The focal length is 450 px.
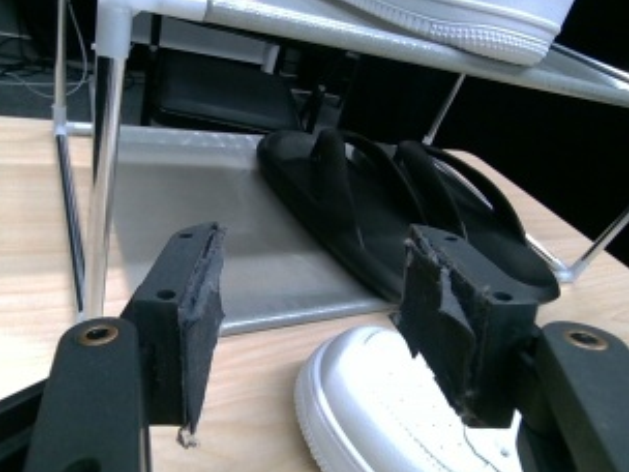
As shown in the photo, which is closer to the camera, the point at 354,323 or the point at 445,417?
the point at 445,417

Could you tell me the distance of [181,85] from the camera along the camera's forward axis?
3.703 feet

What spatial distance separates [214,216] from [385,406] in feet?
0.725

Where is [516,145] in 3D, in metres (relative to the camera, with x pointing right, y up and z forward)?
(0.484, 0.218, 1.129)

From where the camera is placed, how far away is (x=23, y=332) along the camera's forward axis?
0.237 m

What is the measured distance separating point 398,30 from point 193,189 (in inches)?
8.88

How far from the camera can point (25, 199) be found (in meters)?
0.319

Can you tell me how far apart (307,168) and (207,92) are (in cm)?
80.6

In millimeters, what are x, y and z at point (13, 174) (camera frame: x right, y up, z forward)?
(-239, 49, 336)

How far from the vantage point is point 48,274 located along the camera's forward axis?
10.77 inches

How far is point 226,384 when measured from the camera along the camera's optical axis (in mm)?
257

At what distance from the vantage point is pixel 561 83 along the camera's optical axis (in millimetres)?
272

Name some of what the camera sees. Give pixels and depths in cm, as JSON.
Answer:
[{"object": "metal rack post", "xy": [100, 154], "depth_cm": 17.2}]

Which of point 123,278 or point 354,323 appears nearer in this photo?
point 123,278

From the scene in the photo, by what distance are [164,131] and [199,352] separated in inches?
16.53

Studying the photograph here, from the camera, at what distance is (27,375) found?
21.9 centimetres

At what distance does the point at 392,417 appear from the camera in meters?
0.210

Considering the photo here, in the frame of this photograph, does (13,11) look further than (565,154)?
Yes
